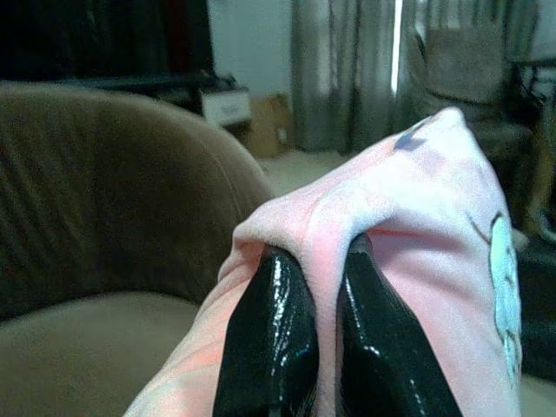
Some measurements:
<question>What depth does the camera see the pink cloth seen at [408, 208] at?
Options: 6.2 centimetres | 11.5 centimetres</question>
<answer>11.5 centimetres</answer>
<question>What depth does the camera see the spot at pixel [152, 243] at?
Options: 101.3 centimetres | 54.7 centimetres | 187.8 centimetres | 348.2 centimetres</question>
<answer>54.7 centimetres</answer>
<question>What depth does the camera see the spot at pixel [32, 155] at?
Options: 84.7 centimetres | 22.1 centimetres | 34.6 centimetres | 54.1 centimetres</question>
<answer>54.1 centimetres</answer>
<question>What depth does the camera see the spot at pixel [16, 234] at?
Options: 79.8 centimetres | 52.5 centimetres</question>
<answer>52.5 centimetres</answer>
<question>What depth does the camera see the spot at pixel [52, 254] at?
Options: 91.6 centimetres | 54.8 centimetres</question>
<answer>54.8 centimetres</answer>
